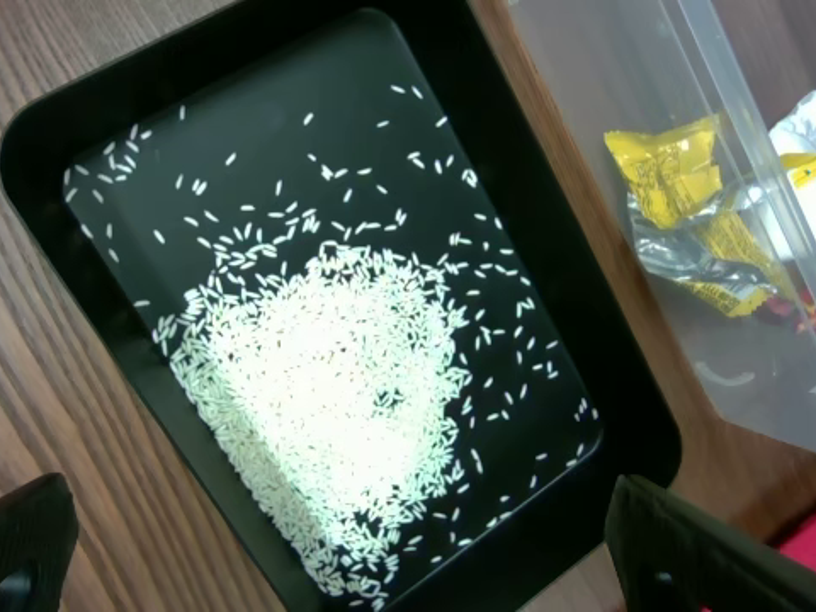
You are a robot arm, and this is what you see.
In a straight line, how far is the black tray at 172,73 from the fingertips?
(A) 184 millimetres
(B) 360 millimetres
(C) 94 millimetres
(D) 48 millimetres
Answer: A
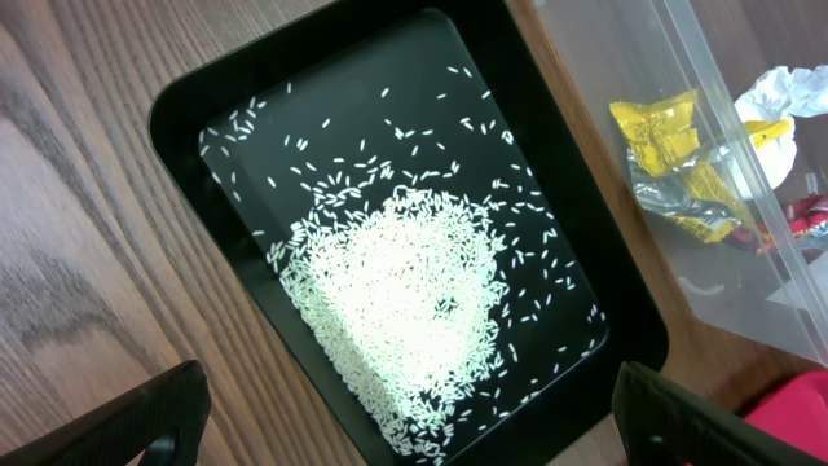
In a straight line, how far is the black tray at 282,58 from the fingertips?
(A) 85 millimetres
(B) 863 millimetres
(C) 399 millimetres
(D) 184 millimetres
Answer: D
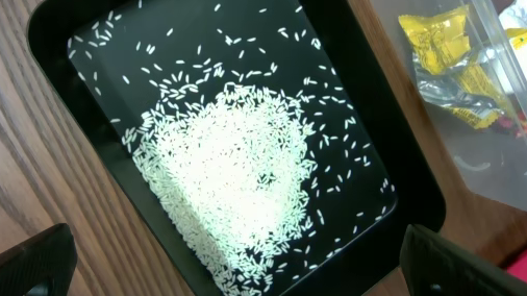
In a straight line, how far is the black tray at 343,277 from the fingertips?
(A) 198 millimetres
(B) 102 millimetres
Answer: A
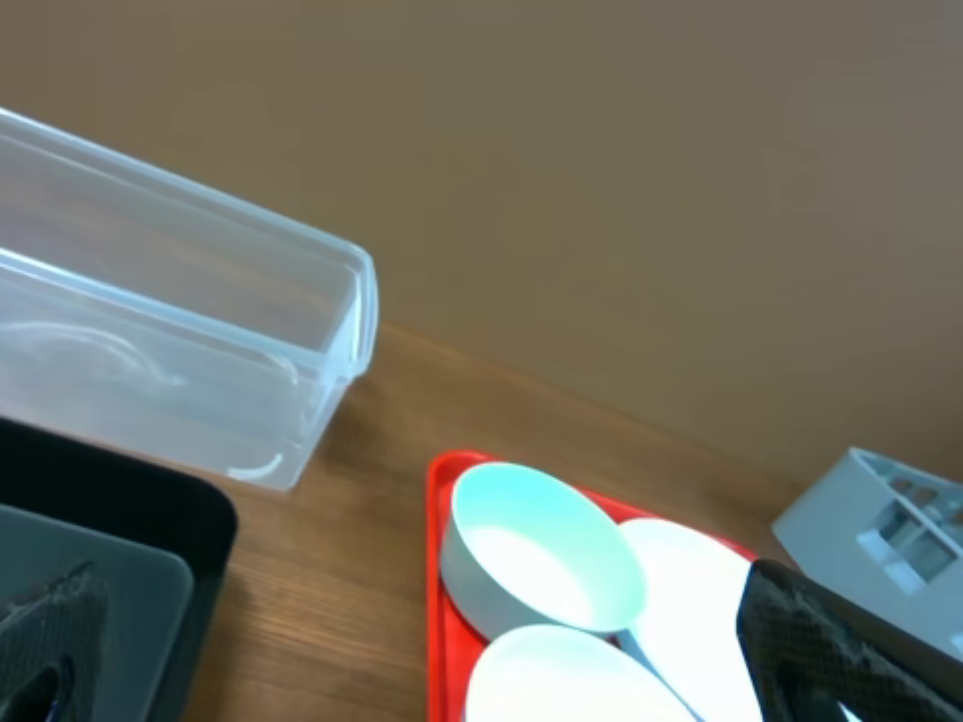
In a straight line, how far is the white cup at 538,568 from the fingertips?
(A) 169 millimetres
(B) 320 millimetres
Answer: B
